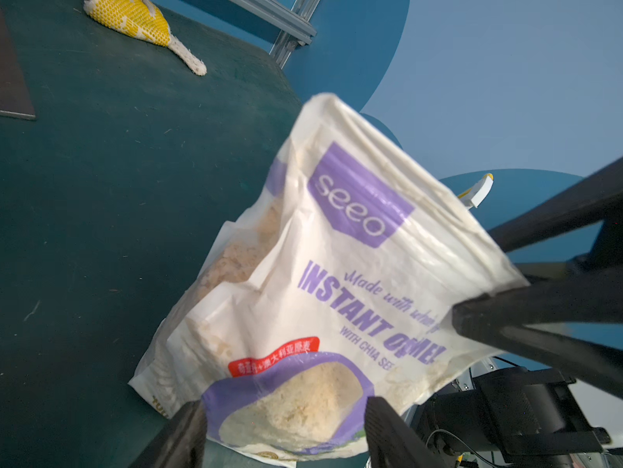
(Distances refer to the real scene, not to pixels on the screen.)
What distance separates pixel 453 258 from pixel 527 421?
296mm

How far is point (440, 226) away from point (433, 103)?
540mm

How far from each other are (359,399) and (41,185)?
26.2 cm

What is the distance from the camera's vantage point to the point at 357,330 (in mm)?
105

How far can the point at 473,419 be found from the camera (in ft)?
1.038

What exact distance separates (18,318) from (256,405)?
164mm

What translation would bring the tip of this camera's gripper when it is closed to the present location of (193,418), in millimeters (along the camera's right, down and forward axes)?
(-28, -3, -16)

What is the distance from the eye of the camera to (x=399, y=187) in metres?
0.088

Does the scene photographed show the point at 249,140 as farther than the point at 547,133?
No

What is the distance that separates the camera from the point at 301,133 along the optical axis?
0.284 feet

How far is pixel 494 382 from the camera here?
0.999 feet

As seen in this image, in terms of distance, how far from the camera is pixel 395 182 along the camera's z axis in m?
0.087

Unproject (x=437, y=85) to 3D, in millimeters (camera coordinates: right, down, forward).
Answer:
(232, -259, 537)

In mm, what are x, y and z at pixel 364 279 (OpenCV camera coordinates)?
(19, 16, 98)

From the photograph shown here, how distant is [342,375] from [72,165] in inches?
10.31

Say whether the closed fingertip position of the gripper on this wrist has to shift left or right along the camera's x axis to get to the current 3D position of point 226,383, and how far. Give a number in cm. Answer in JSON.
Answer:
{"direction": "left", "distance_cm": 2.7}

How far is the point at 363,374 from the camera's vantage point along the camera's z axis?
4.44 inches

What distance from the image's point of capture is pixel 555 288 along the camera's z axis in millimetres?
95

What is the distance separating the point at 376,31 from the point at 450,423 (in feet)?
2.112

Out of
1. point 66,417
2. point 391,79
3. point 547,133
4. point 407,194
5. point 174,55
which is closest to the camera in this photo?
point 407,194

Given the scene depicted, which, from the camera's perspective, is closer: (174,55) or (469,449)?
(469,449)

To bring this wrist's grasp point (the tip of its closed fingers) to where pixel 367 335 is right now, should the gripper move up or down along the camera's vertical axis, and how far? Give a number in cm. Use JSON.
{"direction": "up", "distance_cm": 1.8}

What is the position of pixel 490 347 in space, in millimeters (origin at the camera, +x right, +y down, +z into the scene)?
(73, 44, 112)

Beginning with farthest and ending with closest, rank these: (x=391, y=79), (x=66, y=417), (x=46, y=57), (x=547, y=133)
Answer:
1. (x=391, y=79)
2. (x=547, y=133)
3. (x=46, y=57)
4. (x=66, y=417)

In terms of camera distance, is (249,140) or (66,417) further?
(249,140)

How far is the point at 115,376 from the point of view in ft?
0.519

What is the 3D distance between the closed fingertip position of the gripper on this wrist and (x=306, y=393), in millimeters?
19
